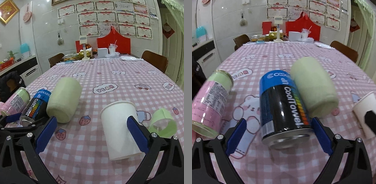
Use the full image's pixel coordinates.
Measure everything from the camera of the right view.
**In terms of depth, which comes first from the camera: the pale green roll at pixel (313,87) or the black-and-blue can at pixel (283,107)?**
the black-and-blue can

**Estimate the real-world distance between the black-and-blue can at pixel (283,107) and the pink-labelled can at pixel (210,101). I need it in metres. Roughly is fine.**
around 0.11 meters

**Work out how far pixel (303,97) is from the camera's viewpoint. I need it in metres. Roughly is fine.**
around 0.14 meters

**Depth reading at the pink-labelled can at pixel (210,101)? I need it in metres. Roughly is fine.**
around 0.10 meters

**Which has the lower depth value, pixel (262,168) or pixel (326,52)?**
pixel (262,168)

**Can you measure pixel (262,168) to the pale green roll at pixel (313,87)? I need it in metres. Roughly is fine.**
around 0.14 meters

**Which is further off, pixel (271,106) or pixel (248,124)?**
pixel (248,124)

